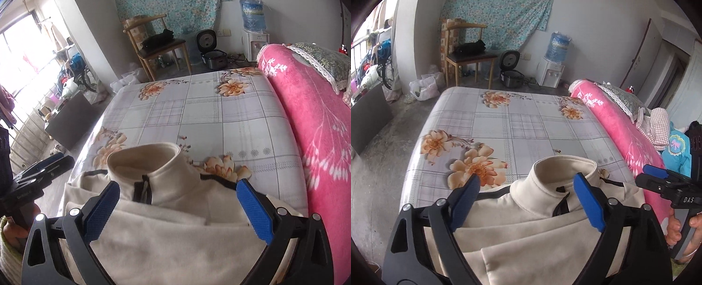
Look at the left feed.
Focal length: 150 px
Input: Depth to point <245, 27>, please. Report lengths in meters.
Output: ~1.044 meters
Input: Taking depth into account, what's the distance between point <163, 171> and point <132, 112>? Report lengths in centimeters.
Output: ~29.6 centimeters
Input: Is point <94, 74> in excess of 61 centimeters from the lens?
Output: yes
